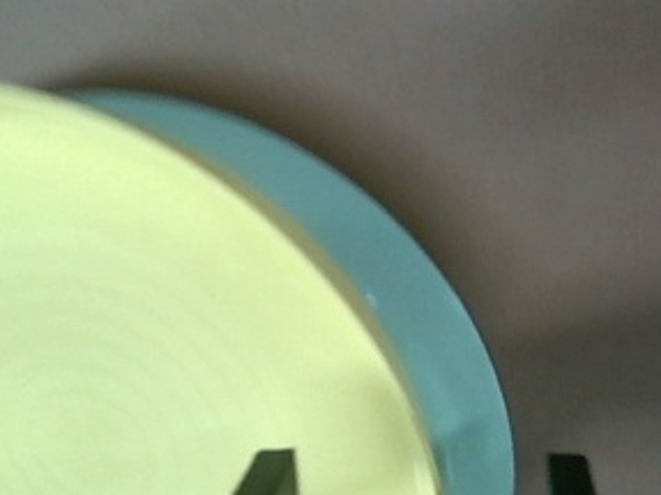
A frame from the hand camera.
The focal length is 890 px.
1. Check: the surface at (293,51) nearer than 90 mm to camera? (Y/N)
N
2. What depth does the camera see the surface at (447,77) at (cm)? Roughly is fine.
Somewhere near 19 cm.
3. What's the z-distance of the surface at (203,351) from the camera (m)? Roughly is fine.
About 0.21 m from the camera.
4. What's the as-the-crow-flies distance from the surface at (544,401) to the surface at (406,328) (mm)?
It's about 38 mm.
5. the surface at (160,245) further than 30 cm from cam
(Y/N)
N
